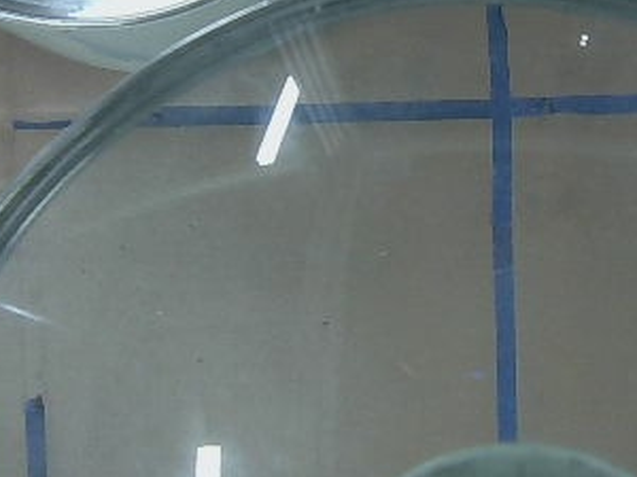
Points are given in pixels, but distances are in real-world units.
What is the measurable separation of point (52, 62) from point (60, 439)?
0.639 feet

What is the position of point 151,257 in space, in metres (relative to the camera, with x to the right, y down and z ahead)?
(-0.080, 0.009, 0.496)

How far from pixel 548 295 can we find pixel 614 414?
71 millimetres

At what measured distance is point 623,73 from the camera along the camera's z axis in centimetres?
47.8

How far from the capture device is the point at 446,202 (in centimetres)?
50.0

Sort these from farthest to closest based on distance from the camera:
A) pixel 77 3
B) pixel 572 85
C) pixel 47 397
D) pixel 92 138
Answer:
pixel 47 397 → pixel 572 85 → pixel 77 3 → pixel 92 138

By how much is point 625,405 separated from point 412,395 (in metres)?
0.110

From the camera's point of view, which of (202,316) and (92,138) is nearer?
(92,138)

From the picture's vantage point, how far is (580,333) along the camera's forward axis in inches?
19.63

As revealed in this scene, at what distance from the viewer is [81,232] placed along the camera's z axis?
19.32 inches

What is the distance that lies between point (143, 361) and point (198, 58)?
33.0 centimetres

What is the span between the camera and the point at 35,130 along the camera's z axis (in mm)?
528

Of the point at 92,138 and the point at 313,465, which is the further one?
the point at 313,465

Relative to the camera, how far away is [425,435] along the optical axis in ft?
1.671

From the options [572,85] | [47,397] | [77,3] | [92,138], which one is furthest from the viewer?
[47,397]

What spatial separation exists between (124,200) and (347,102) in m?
0.117

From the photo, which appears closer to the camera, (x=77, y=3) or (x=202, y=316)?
(x=77, y=3)

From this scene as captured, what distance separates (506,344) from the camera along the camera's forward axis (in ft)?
1.652

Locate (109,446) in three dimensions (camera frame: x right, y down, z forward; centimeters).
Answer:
(-10.6, 10.6, 52.4)

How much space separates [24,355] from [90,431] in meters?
0.051

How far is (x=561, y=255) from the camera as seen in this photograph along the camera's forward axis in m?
0.497

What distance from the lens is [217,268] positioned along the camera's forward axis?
0.498m

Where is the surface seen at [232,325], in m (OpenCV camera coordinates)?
(-0.042, 0.043, 0.502)
